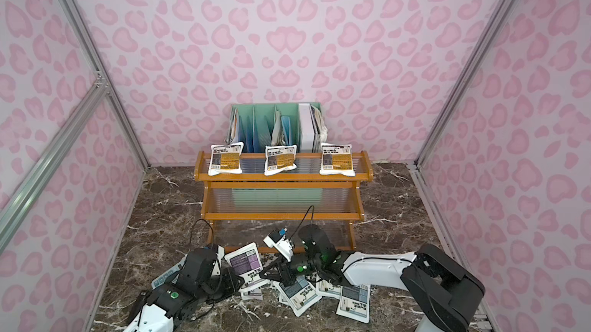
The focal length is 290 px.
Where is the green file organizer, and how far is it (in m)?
(303, 125), 0.976 m
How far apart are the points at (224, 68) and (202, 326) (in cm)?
81.6
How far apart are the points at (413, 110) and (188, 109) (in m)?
0.845
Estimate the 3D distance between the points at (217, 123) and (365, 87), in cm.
55.9
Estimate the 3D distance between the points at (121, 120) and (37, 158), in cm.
40.1
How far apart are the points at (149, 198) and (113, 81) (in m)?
0.435
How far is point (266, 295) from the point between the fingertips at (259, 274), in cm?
10.6
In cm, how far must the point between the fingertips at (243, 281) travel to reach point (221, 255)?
10.6
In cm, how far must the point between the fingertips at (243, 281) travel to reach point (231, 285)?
10.6
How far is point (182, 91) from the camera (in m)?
1.020
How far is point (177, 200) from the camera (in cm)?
112.4
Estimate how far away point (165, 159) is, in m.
1.271
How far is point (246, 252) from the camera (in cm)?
84.5
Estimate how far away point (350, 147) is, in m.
0.846
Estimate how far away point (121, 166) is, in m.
1.113
